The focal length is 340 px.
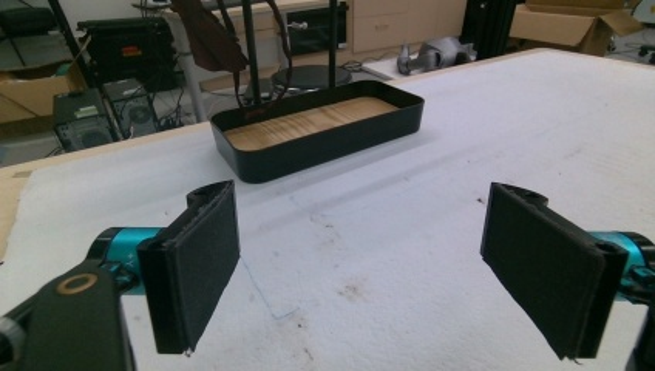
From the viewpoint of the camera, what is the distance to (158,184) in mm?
268

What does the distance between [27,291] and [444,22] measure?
3770 mm

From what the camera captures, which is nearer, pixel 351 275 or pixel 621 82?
pixel 351 275

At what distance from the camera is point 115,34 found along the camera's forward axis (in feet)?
7.355

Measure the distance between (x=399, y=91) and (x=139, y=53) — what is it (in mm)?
2575

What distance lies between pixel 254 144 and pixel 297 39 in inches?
104.81

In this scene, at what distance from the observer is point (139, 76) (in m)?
2.427

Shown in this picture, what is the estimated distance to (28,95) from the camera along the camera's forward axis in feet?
5.898

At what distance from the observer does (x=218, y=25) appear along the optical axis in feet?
0.847

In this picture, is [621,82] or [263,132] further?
[621,82]

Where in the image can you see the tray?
[322, 132]

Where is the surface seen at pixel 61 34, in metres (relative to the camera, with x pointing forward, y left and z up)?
(2.244, 1.793, 1.012)

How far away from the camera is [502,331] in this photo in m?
0.158

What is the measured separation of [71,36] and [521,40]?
2843mm

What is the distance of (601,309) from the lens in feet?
0.213

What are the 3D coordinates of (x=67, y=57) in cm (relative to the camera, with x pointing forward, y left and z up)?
(229.6, 179.4, 87.6)

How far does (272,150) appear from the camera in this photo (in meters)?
0.262

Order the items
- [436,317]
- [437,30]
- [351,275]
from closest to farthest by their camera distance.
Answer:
[436,317], [351,275], [437,30]
